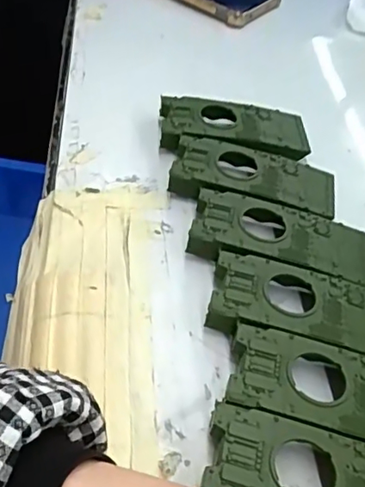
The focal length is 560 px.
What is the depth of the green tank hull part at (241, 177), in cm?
36.0
